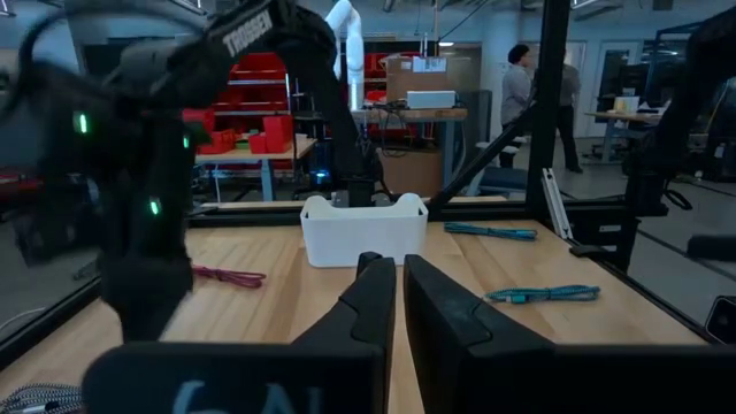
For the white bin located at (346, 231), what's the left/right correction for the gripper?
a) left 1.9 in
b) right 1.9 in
a) left 1.9 in
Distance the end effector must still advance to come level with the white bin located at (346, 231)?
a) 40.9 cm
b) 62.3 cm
a) 40.9 cm
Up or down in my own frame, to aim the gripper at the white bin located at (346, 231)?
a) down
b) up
a) down
